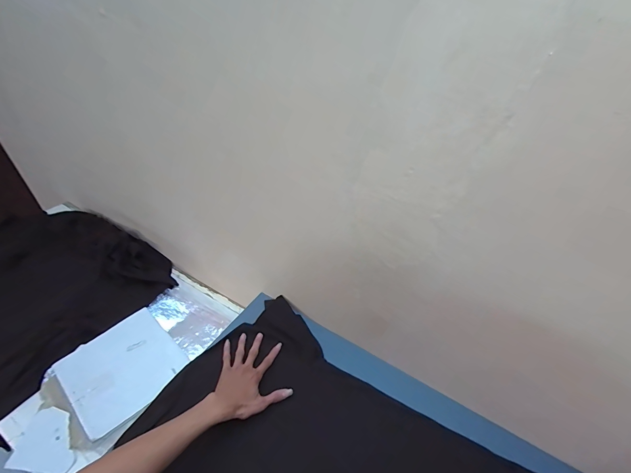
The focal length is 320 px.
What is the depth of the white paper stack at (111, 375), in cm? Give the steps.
Opposite edges: (71, 406), (172, 338)
Actual span ≈ 31.2 cm
Apparent span = √((172 − 71)² + (406 − 338)²) = 122 px
Distance from the camera = focal length × actual span ÷ apparent span = 320 × 31.2 ÷ 122 = 81.8 cm
